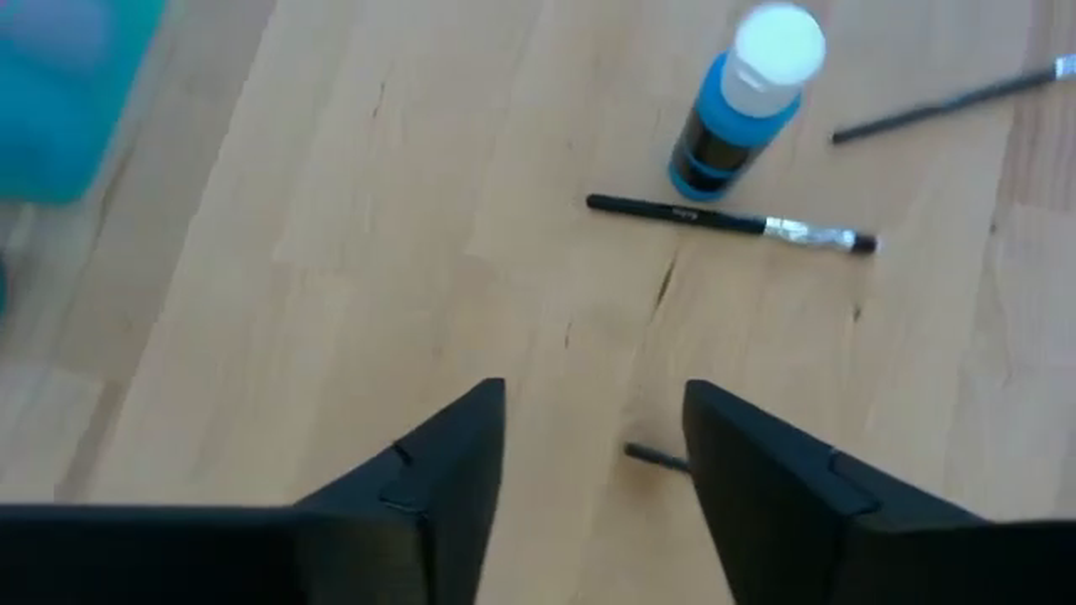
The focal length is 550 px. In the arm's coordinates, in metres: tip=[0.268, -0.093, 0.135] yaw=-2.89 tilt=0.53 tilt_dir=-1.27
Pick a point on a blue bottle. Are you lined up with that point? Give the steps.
Blue bottle: at (760, 73)
Going straight down, the gripper lands at: (576, 406)
Gap right in the image ≈ 0.055 m
Gap up in the image ≈ 0.098 m
Image right, in the arm's axes = (cos(yaw), sin(yaw)) = (cos(-2.89), sin(-2.89)) = (-0.969, -0.249)
Image up, in the arm's axes = (-sin(yaw), cos(yaw)) = (0.249, -0.969)
Move = gap right × image right + gap up × image up = 0.055 × (-0.969, -0.249) + 0.098 × (0.249, -0.969) = (-0.029, -0.109) m
Goal = tip + move = (0.268, -0.093) + (-0.029, -0.109) = (0.239, -0.202) m
Length of the move = √((-0.029)² + (-0.109)²) = 0.113 m
Lined up (within 0.02 m)? 0.113 ≥ 0.02, so no
